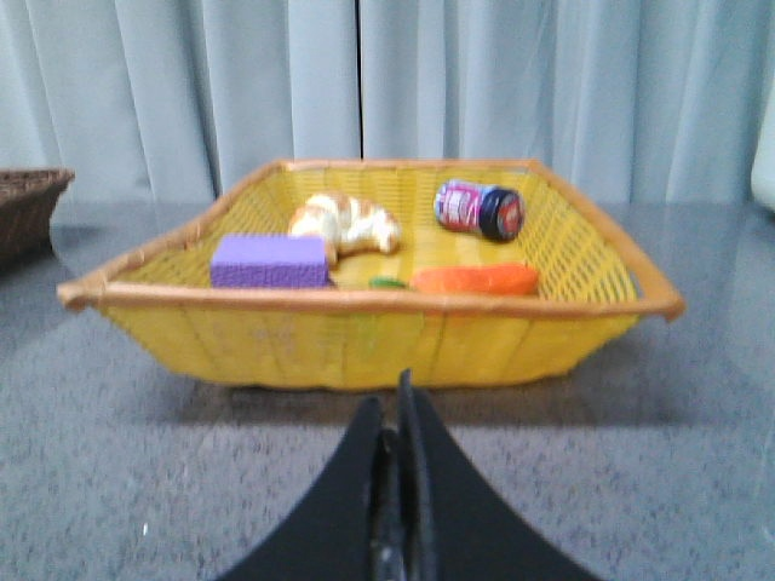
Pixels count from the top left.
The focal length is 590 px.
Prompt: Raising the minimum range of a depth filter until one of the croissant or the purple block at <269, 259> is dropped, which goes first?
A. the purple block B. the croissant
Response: A

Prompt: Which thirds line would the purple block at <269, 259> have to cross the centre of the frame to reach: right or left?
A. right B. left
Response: A

